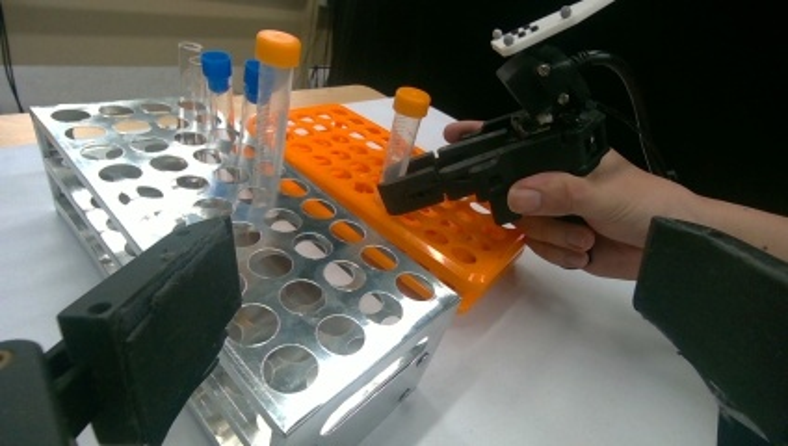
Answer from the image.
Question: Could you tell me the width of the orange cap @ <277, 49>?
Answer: 1.9 centimeters

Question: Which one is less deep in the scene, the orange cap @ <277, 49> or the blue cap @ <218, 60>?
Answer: the orange cap

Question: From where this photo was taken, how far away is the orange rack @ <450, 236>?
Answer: 27.5 centimeters

